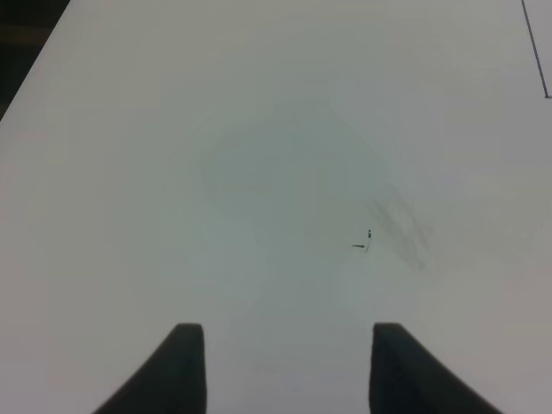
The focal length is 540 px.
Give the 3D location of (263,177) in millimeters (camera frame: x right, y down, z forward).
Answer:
(-10, -24, 435)

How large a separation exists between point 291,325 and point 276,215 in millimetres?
89

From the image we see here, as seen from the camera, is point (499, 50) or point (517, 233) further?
point (499, 50)

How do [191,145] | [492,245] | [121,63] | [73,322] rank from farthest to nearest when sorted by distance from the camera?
[121,63], [191,145], [492,245], [73,322]

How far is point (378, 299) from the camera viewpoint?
0.382m

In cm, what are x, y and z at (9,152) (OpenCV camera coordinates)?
(-21.7, -4.4, 44.3)

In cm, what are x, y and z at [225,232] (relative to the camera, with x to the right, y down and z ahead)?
(-3.8, 2.0, 40.8)

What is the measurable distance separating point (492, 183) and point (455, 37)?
17.2 cm

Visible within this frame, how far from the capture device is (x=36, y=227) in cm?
40.6

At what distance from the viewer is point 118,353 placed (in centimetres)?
35.8

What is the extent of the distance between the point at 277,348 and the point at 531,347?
0.566ft

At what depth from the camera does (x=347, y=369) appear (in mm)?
97

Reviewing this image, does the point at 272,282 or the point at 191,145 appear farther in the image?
the point at 191,145

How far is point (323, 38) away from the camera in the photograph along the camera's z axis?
20.62 inches

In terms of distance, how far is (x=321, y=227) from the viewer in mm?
411

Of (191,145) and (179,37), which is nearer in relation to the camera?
(191,145)

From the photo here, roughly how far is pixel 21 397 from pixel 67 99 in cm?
25.3

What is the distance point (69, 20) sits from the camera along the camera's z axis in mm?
529

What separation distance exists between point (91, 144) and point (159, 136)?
5.6 cm

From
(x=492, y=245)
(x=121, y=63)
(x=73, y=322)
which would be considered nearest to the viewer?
(x=73, y=322)

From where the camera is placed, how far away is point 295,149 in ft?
1.479

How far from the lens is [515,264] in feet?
1.311

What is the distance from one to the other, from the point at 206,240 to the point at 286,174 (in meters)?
0.087
